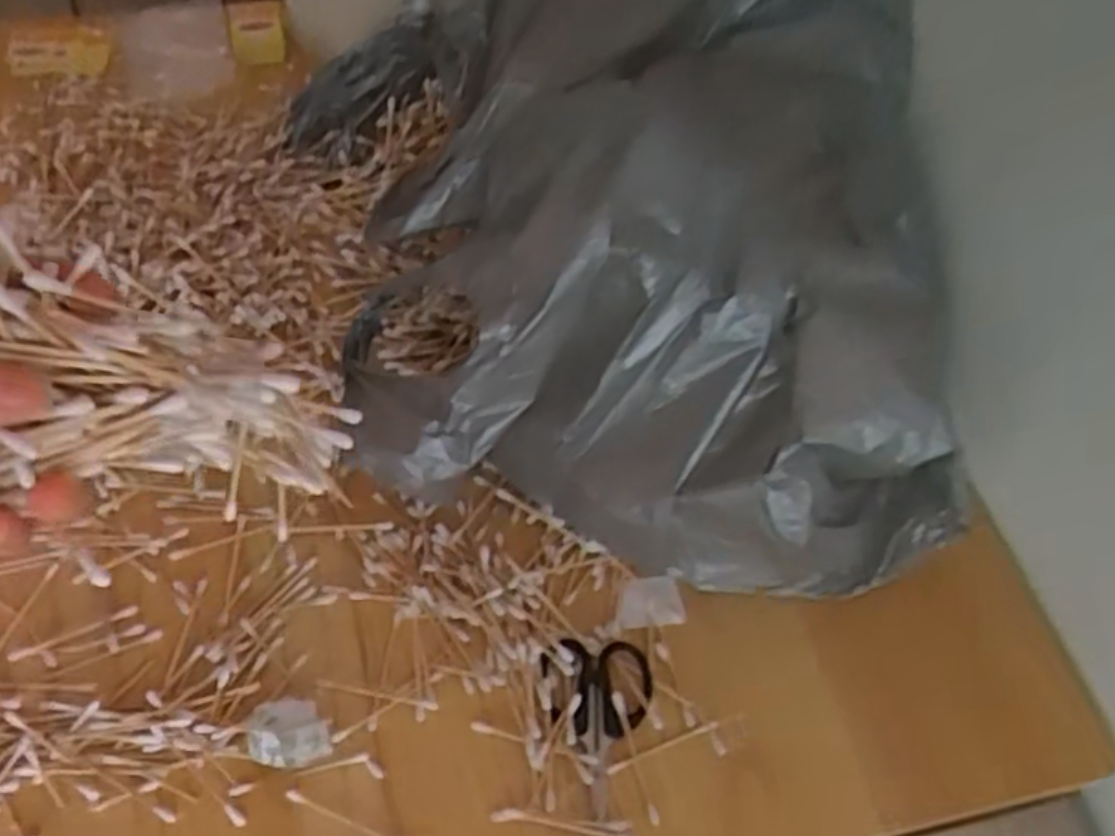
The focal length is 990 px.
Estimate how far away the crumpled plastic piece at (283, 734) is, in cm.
53.1
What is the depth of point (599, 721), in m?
0.54
